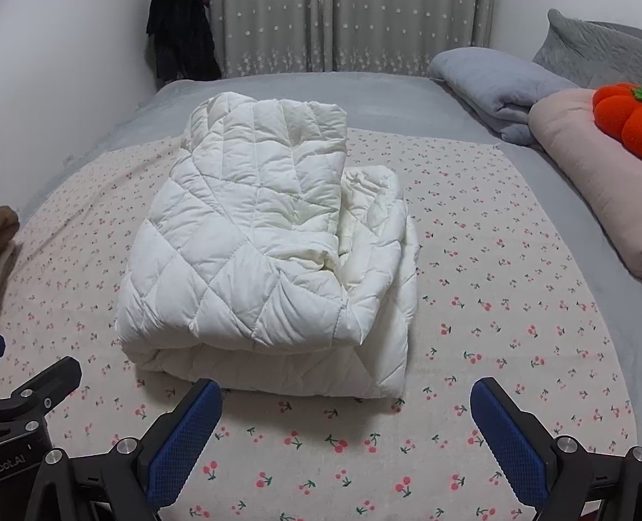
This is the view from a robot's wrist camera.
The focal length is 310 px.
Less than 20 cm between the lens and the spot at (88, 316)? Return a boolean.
False
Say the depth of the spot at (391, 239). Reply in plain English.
Close to 26.9 cm.
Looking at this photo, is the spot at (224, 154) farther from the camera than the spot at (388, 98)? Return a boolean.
False
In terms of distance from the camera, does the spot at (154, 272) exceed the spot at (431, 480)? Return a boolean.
True
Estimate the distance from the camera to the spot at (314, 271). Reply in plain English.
It's 21.8 cm away.
